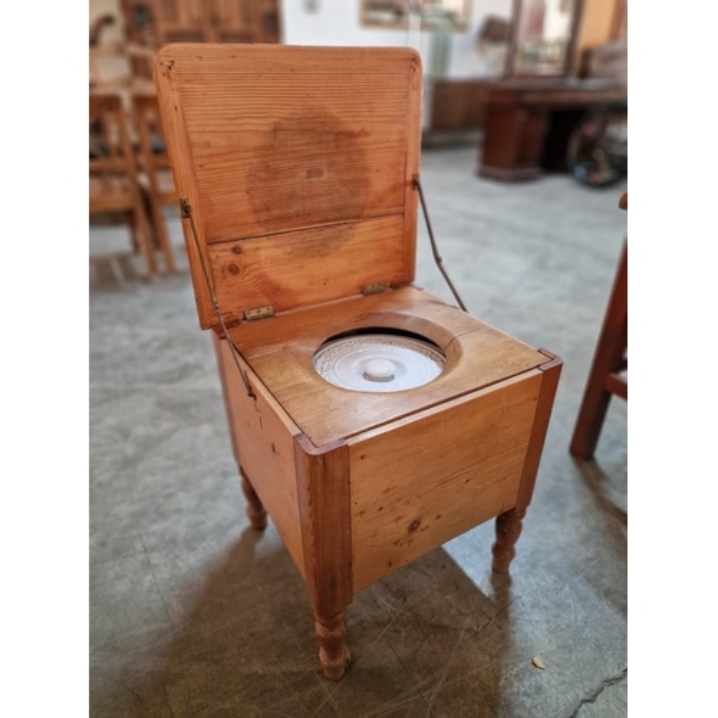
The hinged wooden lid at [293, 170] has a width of 41.4 cm.
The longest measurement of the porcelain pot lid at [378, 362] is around 20.9 cm.
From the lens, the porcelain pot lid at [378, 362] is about 113.8 cm away.
